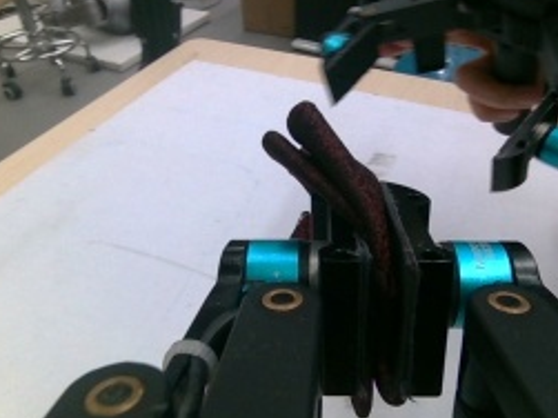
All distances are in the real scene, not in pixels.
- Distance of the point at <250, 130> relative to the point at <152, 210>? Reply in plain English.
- Taking depth into account, the point at <152, 210> and the point at <250, 130> are 14.8 centimetres apart.
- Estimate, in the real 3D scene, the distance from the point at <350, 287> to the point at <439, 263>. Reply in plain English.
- As the crow flies, the point at <350, 287> to the point at <439, 263> is 1.5 centimetres.
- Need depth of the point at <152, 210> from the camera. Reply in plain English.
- The point at <152, 210> is at a depth of 42.0 centimetres.
